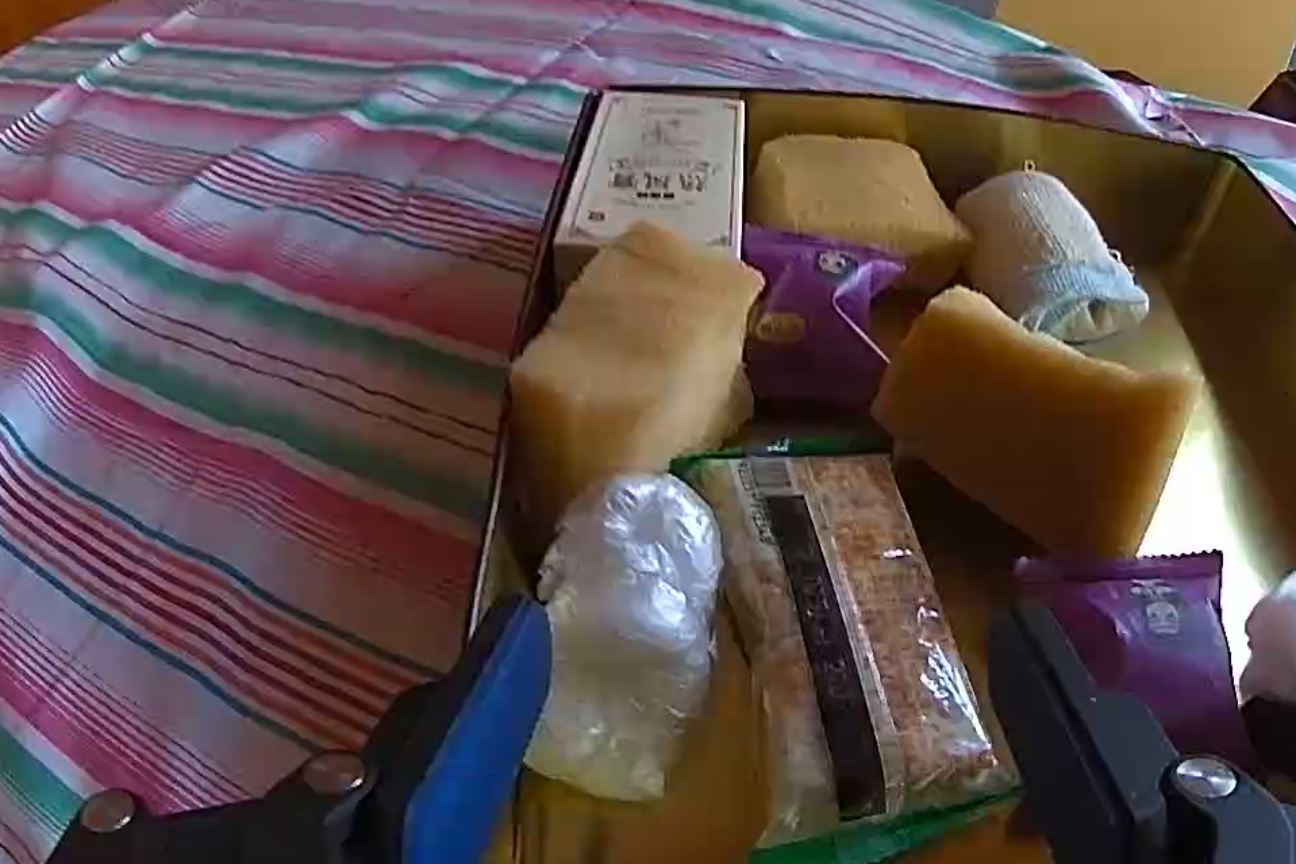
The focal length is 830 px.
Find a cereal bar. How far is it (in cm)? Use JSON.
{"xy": [841, 632], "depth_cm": 16.8}
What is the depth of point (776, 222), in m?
0.272
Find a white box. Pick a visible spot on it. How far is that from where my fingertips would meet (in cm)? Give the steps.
Where the fingertips would meet: pixel (763, 602), depth ≈ 13.1 cm
White box: pixel (654, 172), depth ≈ 24.6 cm
Ahead = object depth - fingertip depth = 24.6 - 13.1 = 11.5 cm
Right of the fingertips ≈ -3.3 cm
Down from the fingertips ≈ -10.0 cm
Distance = √(ahead² + right² + down²) = √(11.5² + (-3.3)² + (-10.0)²) = 15.6 cm
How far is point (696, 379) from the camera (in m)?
0.186
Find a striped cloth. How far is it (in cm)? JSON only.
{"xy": [138, 321], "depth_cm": 24.7}
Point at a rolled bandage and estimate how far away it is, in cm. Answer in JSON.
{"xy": [1050, 260], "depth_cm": 26.1}
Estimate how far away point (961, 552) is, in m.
0.215
